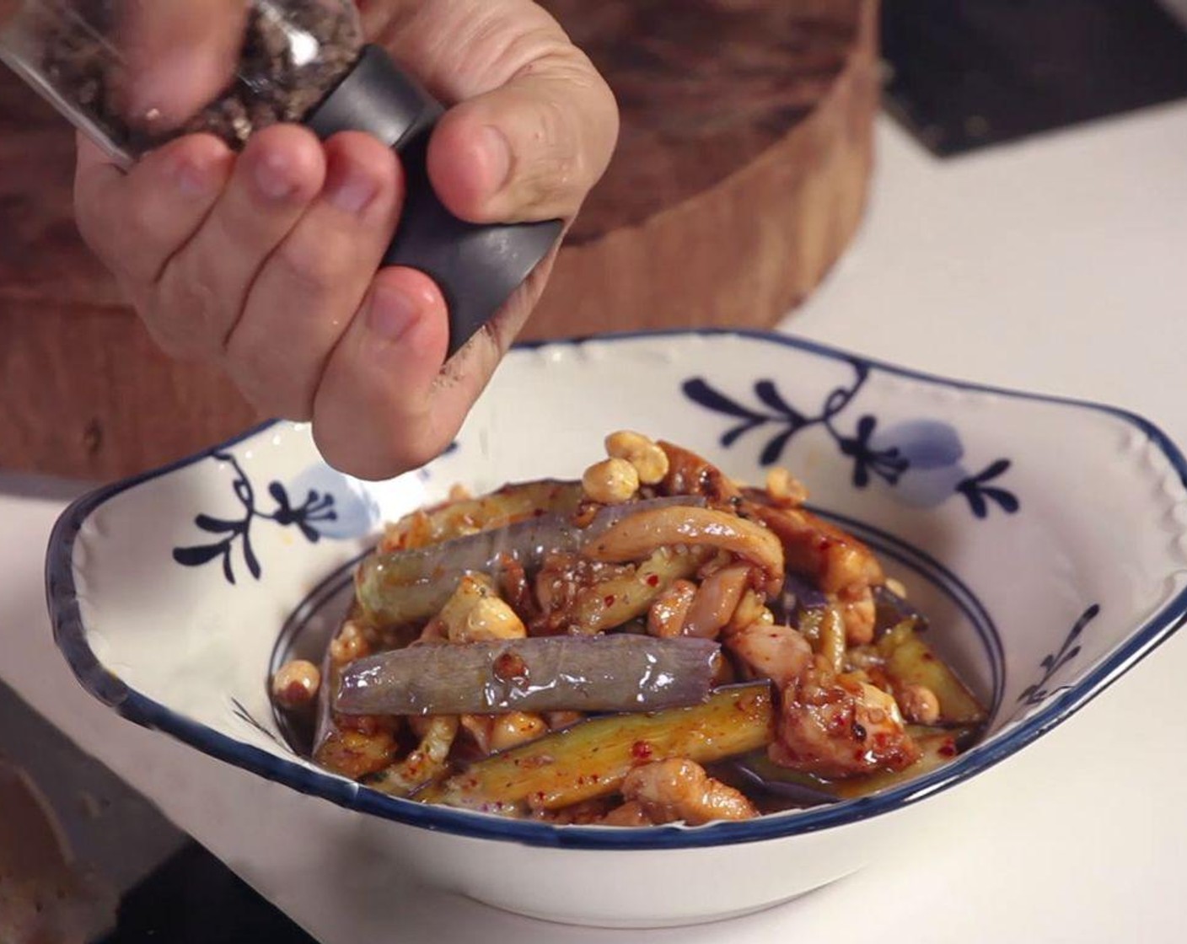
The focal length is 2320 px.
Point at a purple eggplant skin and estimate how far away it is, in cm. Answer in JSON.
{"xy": [532, 676], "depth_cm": 46.3}
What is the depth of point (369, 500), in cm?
54.5
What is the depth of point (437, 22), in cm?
50.8
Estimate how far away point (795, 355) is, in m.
0.554
